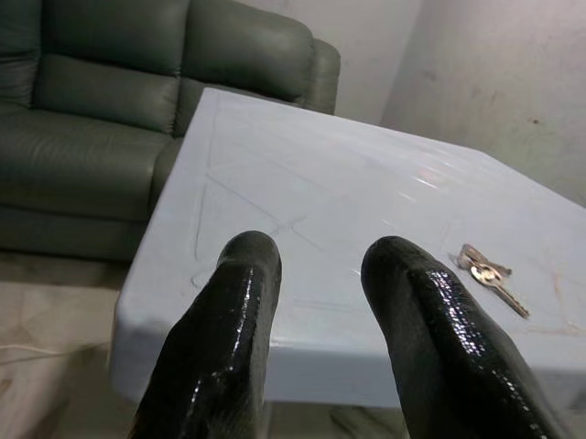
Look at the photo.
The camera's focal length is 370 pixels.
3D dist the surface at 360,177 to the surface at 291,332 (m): 0.334
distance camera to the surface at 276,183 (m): 0.396
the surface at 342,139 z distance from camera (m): 0.700
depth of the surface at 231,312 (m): 0.064
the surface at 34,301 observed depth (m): 1.038
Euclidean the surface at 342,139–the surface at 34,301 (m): 0.981
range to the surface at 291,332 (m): 0.194
